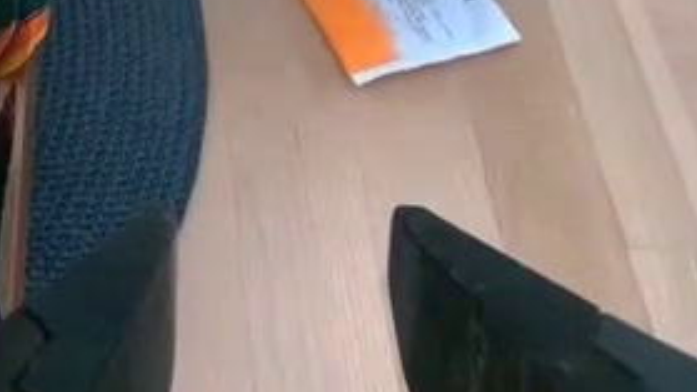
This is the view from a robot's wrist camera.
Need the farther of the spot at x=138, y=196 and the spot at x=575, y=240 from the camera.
spot at x=575, y=240
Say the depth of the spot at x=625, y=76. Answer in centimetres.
35.0
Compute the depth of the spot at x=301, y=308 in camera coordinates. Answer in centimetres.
27.0
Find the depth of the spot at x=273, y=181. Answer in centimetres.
28.5
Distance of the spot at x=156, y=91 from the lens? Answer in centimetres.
28.2
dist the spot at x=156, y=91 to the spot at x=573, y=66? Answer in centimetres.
17.1
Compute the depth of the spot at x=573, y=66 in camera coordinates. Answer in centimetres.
34.5
